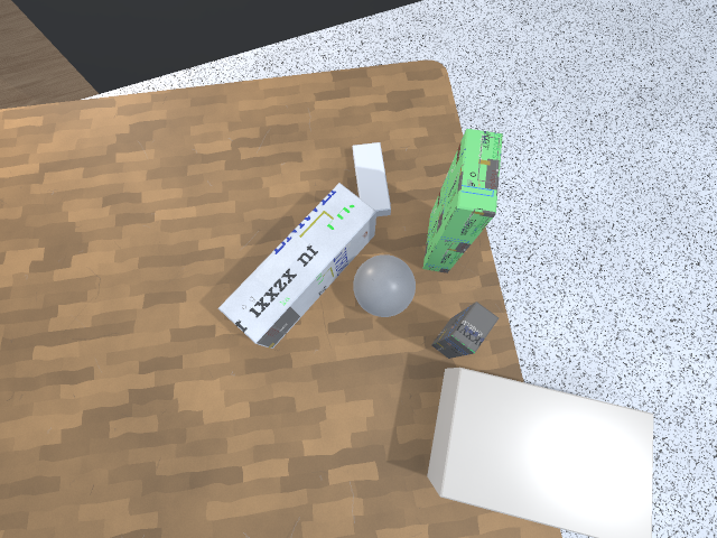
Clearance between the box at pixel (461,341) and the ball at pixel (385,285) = 0.029 meters
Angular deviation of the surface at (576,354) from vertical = 90°
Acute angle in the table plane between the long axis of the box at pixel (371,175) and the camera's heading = 5°
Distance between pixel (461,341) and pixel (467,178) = 0.086 meters
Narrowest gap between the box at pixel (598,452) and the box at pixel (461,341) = 0.007 meters
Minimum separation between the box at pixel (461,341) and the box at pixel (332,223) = 0.084 meters
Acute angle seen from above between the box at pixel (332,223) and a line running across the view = 49°
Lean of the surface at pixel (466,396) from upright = 90°
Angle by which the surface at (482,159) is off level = 0°
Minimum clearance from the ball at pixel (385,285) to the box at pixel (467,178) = 0.014 meters
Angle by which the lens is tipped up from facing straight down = 16°
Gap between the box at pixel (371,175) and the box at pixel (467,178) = 0.031 meters
